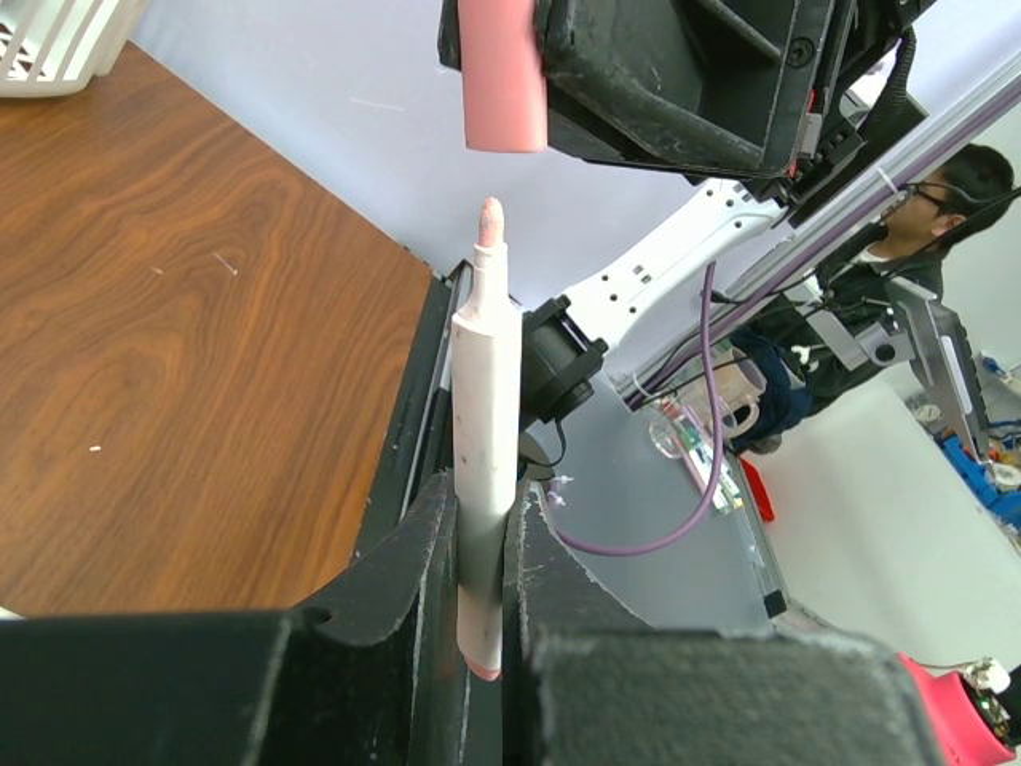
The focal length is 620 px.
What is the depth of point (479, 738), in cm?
38.4
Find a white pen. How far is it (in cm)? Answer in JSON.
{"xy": [487, 323], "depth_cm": 10.5}
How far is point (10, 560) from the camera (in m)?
0.281
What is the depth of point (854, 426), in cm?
277.1
